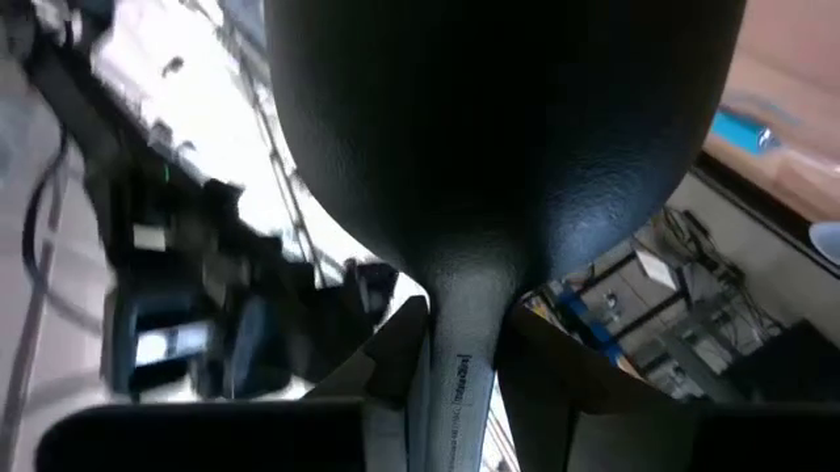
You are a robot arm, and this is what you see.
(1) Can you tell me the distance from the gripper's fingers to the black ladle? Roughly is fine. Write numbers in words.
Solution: two inches
